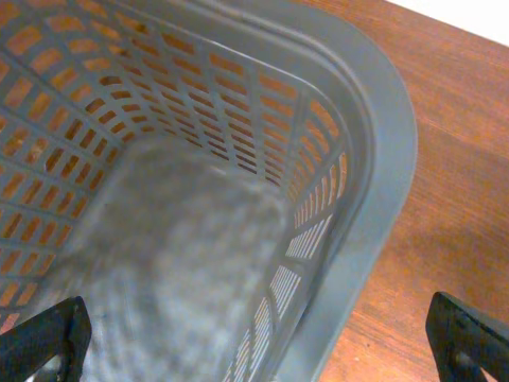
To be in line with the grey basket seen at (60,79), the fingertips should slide 17.9 cm to the left.
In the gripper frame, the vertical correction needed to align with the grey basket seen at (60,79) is 2.8 cm up.
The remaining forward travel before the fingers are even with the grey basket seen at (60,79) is 24.7 cm.
